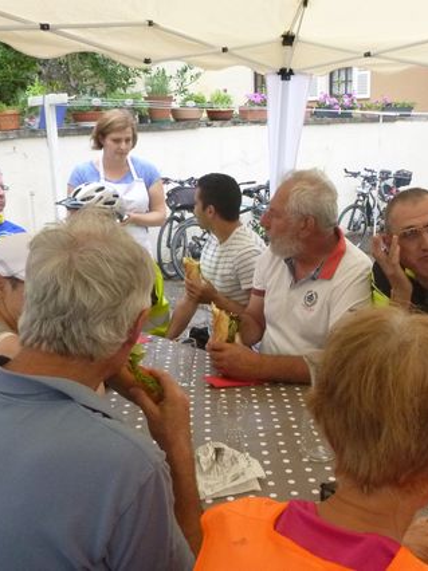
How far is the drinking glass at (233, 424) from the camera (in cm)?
250.0
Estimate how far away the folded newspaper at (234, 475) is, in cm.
206.4
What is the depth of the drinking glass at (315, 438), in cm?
220.5
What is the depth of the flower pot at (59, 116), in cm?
798.4
